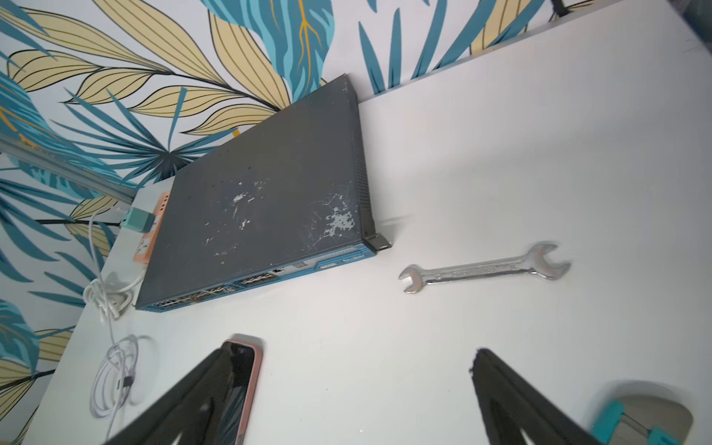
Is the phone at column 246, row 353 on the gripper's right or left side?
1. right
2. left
2.
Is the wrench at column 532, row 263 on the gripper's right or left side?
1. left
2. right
2.
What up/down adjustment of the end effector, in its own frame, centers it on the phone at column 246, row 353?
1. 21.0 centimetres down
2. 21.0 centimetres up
1.
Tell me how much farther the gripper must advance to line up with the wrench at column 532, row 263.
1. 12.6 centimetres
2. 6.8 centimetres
1.
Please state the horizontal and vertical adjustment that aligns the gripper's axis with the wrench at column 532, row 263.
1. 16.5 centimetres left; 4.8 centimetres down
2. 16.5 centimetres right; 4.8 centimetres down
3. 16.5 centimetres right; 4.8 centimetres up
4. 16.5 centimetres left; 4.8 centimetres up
2.
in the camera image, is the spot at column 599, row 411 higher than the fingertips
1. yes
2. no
2.
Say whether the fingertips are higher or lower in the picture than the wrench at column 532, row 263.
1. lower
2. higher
1.
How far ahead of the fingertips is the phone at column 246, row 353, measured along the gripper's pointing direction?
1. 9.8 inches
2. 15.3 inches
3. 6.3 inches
3.
